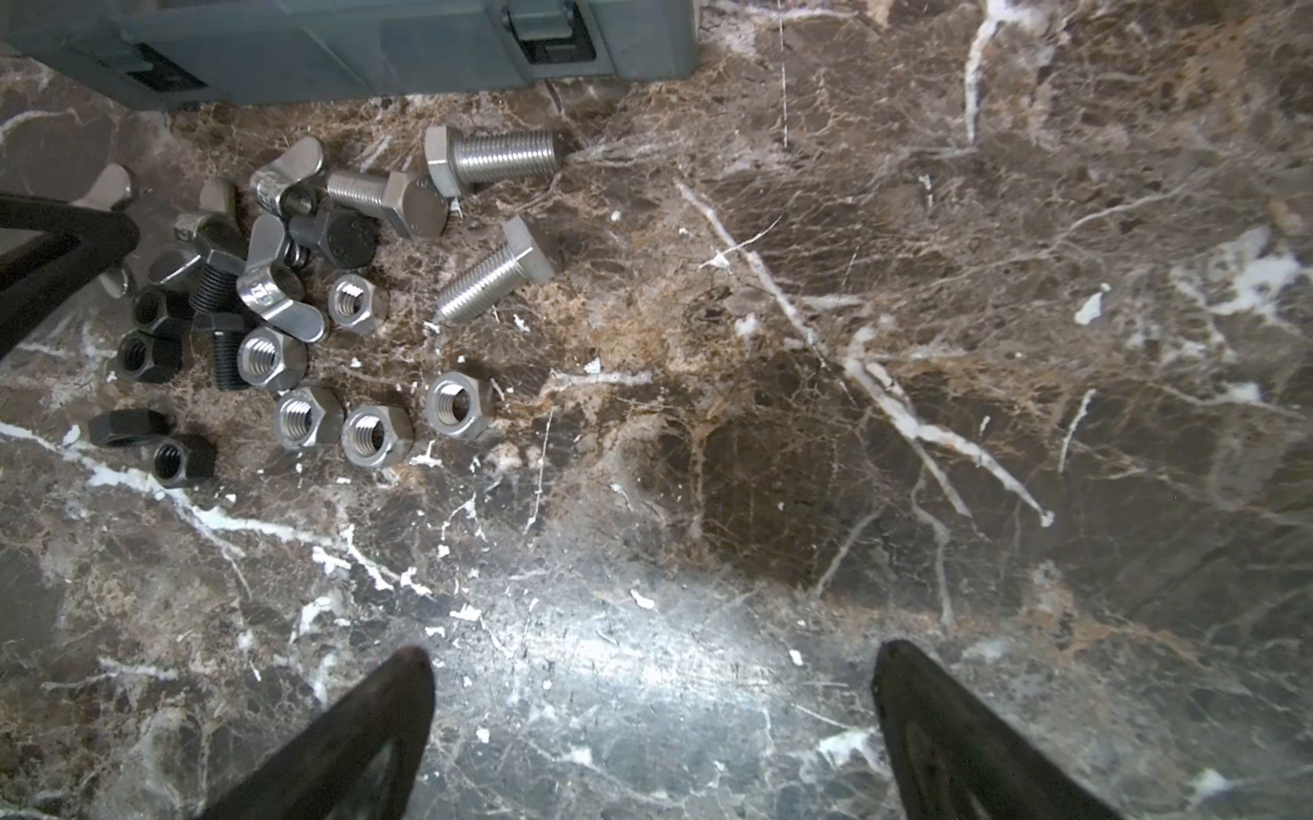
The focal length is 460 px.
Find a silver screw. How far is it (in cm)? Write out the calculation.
Location: (526, 260)
Endpoints: (461, 322), (544, 233)
Apparent size = √((544 - 461)² + (322 - 233)²) = 122 px
Real size ≈ 4.9 cm
Depth = focal length × real size / apparent size = 460 × 4.9 / 122 = 18.5 cm
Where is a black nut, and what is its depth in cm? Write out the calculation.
Location: (148, 357)
Endpoints: (118, 351), (180, 366)
Apparent size = √((180 - 118)² + (366 - 351)²) = 64 px
Real size ≈ 2.9 cm
Depth = focal length × real size / apparent size = 460 × 2.9 / 64 = 20.8 cm
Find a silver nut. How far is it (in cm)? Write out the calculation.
Location: (376, 431)
Endpoints: (340, 436), (413, 436)
Apparent size = 413 - 340 = 73 px
Real size ≈ 2.9 cm
Depth = focal length × real size / apparent size = 460 × 2.9 / 73 = 18.3 cm
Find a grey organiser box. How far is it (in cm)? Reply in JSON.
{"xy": [157, 52], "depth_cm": 19.1}
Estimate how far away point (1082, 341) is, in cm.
15.5
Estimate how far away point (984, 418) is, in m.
0.159
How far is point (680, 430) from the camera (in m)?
0.178
